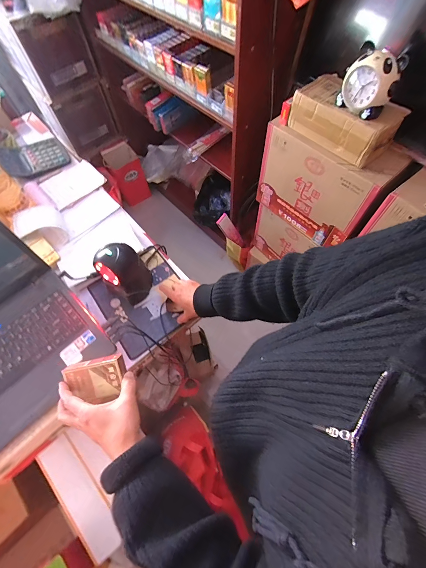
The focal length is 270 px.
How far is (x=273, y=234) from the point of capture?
1144mm

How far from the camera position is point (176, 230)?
2050mm

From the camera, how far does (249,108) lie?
92.5 centimetres

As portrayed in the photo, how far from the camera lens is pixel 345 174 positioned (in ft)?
2.299

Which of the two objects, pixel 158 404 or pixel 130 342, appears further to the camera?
pixel 158 404

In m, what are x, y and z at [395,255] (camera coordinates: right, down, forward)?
(0.151, -0.023, 0.221)

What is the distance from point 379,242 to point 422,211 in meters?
0.524

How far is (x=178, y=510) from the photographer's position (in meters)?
0.309

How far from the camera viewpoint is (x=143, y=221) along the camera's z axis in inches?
79.75

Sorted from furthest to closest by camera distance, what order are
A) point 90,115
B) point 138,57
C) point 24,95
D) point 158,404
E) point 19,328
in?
point 24,95 > point 90,115 > point 138,57 > point 158,404 > point 19,328

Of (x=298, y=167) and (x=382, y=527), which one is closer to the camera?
(x=382, y=527)

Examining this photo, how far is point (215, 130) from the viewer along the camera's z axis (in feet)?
4.137

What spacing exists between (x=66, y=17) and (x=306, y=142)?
53.39 inches

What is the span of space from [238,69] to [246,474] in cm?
100.1

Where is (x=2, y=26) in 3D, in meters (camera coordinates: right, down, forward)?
(-1.008, -1.235, 1.272)

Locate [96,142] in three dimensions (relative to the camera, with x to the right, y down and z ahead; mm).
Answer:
(-739, -895, 1685)

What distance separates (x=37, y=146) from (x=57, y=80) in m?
0.720

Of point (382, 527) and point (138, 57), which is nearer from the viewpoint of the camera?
point (382, 527)

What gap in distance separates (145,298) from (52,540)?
92.2cm

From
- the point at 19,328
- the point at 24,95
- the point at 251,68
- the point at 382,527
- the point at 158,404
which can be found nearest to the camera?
the point at 382,527

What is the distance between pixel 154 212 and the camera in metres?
2.026

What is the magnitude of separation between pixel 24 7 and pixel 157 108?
0.682m

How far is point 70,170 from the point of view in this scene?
0.884 meters
